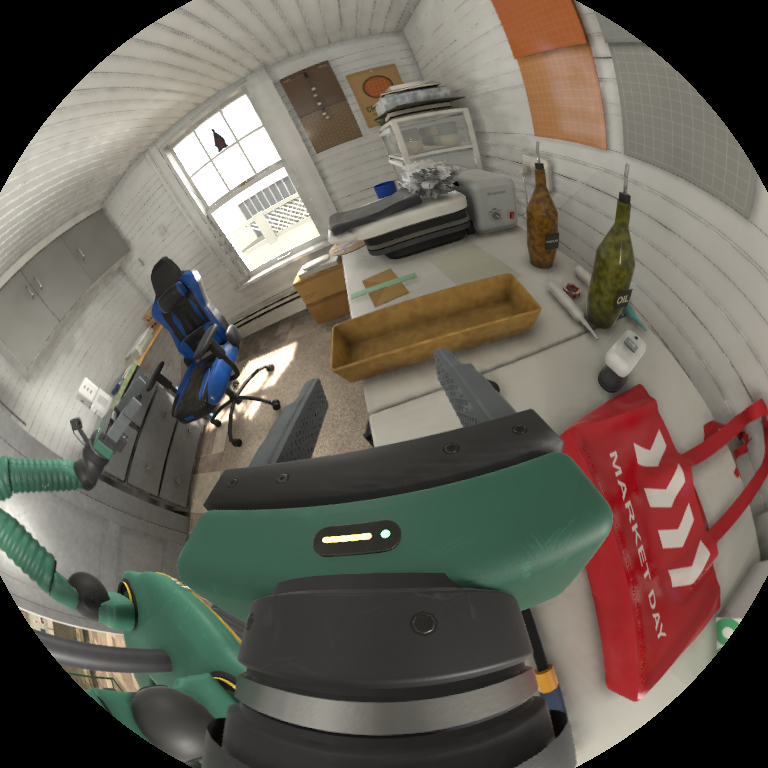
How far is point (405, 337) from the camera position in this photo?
55.2cm

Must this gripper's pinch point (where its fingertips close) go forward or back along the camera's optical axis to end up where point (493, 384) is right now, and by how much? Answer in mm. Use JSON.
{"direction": "forward", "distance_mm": 223}

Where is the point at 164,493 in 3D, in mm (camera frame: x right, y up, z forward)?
(-1497, -747, 1200)

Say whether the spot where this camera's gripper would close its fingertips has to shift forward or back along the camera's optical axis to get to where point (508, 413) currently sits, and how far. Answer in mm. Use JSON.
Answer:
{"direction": "back", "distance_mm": 95}

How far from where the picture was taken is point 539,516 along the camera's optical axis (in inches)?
1.56

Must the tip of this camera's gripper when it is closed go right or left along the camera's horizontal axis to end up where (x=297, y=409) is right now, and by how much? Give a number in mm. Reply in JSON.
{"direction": "left", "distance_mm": 46}

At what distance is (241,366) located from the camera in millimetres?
2124

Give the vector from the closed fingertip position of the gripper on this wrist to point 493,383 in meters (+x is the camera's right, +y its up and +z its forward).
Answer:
(0.188, -0.003, 0.224)

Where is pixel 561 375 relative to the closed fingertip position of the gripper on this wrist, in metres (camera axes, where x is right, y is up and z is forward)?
(0.321, 0.012, 0.201)

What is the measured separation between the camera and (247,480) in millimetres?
73

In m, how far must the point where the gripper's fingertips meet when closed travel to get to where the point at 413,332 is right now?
0.39

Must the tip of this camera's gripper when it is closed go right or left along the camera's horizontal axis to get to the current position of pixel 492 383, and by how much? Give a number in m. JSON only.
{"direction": "right", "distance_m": 0.187}

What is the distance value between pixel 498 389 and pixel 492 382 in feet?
0.06

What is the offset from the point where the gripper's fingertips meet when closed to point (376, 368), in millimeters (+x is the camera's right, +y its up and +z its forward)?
(-11, 26, 309)

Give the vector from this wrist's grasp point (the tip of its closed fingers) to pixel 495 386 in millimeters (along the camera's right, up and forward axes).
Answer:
(190, -8, 220)

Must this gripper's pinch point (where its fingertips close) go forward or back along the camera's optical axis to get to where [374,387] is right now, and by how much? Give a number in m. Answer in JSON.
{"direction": "forward", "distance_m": 0.322}

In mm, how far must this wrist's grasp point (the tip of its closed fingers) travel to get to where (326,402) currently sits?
43

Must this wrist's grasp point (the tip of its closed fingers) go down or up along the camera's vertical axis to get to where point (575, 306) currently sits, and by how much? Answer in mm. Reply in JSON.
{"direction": "up", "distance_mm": 160}
